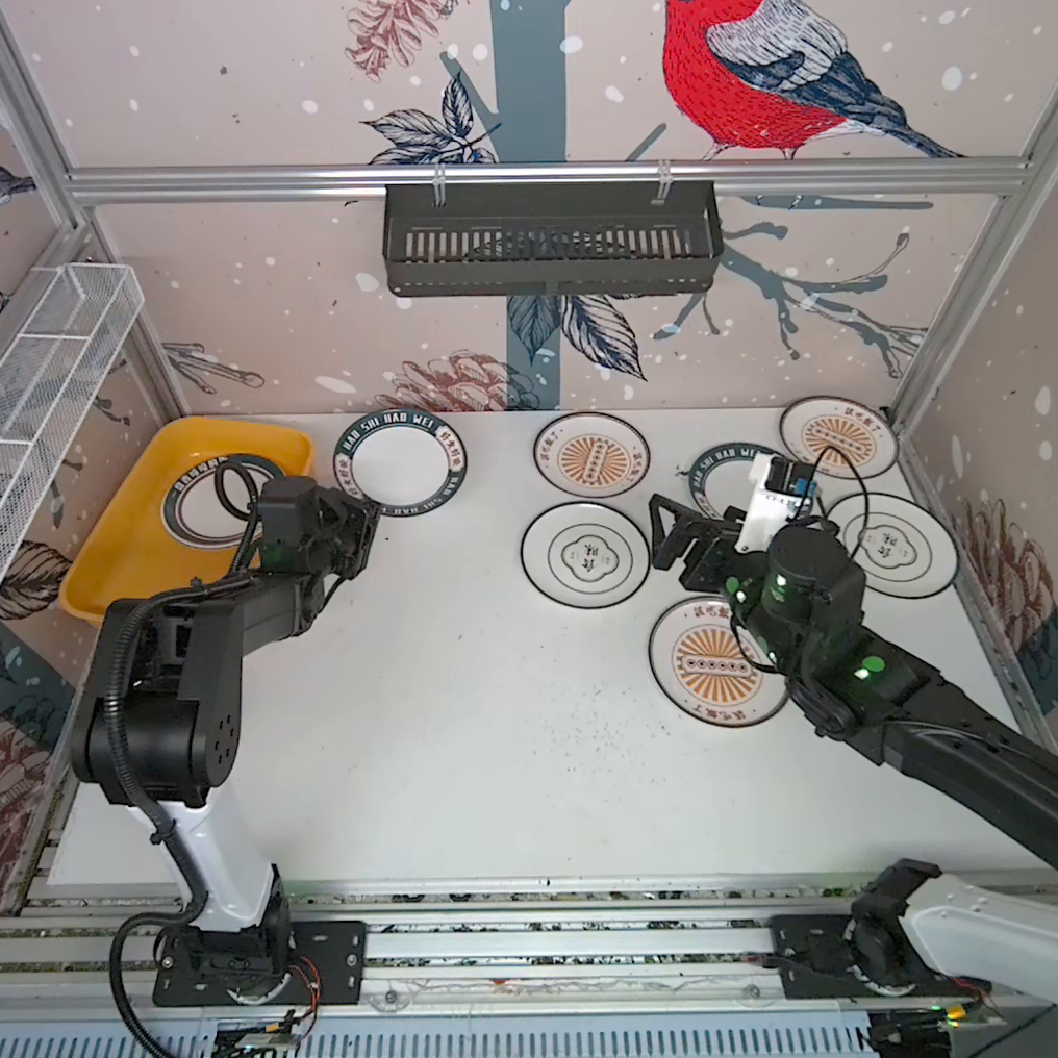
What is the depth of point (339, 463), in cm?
101.3
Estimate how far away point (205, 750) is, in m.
0.494
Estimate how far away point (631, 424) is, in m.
1.208
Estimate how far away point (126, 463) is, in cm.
109.7
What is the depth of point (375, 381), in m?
1.216
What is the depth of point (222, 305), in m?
1.098
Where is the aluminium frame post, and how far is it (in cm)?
(108, 248), 101.2 cm
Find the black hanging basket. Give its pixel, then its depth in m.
(492, 246), 1.072 m
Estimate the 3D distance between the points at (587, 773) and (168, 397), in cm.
84.7
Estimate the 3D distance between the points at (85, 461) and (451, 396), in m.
0.538
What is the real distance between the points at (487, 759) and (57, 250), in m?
0.808
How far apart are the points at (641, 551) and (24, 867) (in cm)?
82.9
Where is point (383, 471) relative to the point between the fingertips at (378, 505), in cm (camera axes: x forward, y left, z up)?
3.7, -0.1, 4.6
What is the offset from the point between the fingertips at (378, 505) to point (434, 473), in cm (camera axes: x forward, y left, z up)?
3.6, -7.0, 4.3
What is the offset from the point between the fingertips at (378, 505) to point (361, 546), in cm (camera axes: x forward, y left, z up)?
-9.0, 0.5, -4.6
